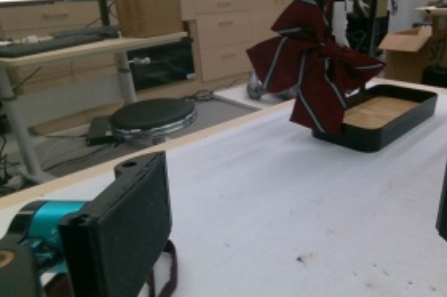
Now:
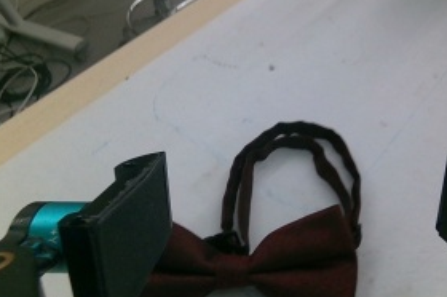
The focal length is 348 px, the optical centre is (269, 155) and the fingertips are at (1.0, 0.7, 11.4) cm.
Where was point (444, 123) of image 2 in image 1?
[281, 248]
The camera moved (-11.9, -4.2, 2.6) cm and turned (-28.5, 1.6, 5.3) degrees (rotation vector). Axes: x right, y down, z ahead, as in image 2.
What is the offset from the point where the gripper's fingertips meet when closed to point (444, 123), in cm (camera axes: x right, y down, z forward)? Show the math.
Same point in image 1: (281, 248)
Lens distortion: small
Corrected for the turn = (281, 248) rotated by (28.5, -1.6, -5.3) degrees = (271, 70)
Shift in x = 271 - 444 = -173 px
Pixels from centre = 271 - 269 = 2 px
Depth = (focal length · move right - pixels from centre · move ahead) / shift = (348 · (-11.9) - 2 · 2.6) / (-173) = (-4141.2 - 5.2) / (-173) = -4146.4 / (-173) = 24.0 cm
Right of the camera = (x - centre x) · depth / focal length = (444 - 269) · 24.0 / 348 = 12.1 cm
Down from the camera = (y - centre y) · depth / focal length = (123 - 155) · 24.0 / 348 = -2.2 cm
From the fingertips = (right, down, depth) - fingertips = (12.1, -2.2, 24.0) - (1.0, 0.7, 11.4) = (11.1, -2.9, 12.6) cm
Between the fingers? no
